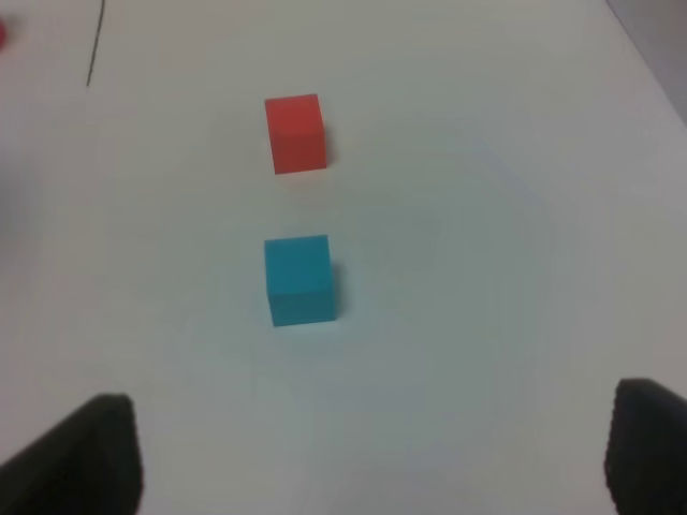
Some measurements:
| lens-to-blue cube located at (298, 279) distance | 39.7cm |
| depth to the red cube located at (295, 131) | 48.2cm |
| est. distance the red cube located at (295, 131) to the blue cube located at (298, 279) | 13.7cm |
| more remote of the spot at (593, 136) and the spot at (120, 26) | the spot at (120, 26) |
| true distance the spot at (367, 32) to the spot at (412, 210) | 23.4cm |
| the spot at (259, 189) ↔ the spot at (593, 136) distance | 28.0cm |
